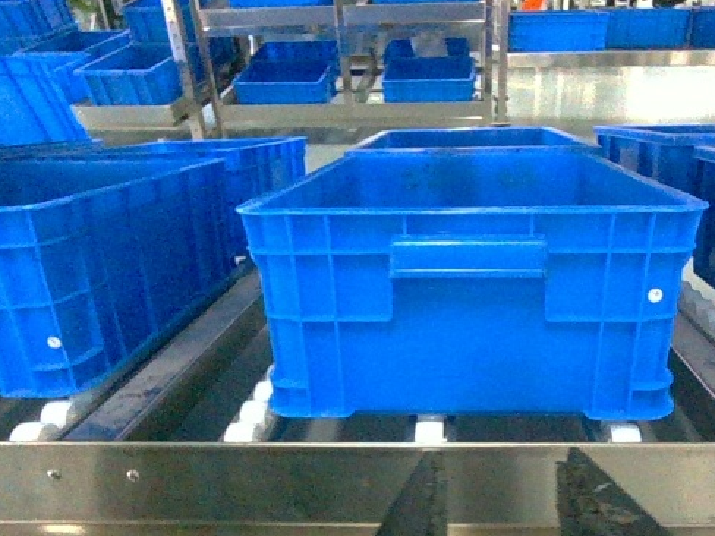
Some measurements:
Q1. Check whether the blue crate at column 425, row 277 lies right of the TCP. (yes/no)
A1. No.

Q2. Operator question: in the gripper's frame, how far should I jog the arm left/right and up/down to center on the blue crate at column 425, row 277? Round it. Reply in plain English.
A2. The alignment correction needed for the blue crate at column 425, row 277 in the gripper frame is 2 cm to the left and 9 cm down.

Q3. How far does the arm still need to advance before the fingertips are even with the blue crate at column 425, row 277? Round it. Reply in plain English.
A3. The forward offset of the blue crate at column 425, row 277 from the gripper's fingertips along the approach axis is 28 cm.

